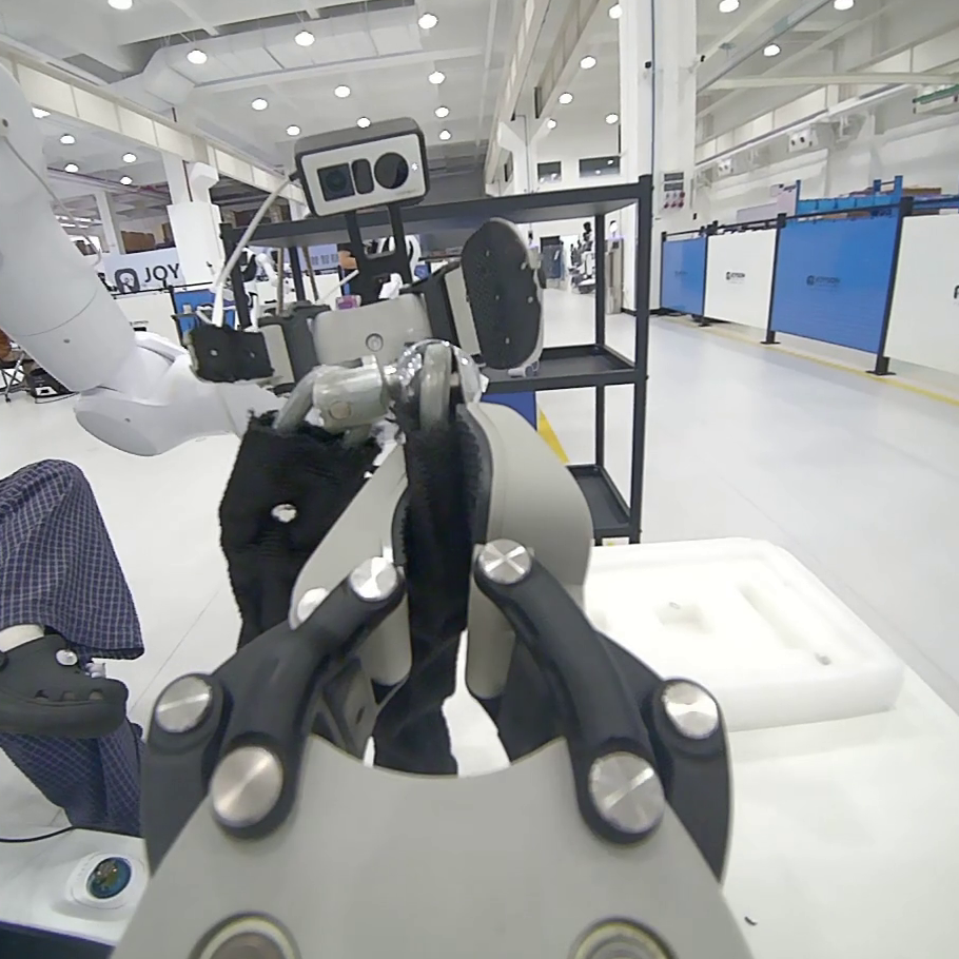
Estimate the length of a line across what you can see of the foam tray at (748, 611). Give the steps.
True size ~ 25.0 cm
Edges: (635, 546), (857, 716)
Size in the image = sqrt((857 - 635)**2 + (716 - 546)**2) = 280 px
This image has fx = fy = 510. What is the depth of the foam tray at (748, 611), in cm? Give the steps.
Distance = focal length * true size / size in the image = 510 * 25.0 / 280 = 45.5 cm
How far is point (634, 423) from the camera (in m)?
1.061
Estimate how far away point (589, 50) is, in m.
4.908
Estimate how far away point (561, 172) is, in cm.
540.7
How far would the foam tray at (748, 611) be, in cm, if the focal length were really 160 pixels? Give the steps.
Distance = focal length * true size / size in the image = 160 * 25.0 / 280 = 14.3 cm
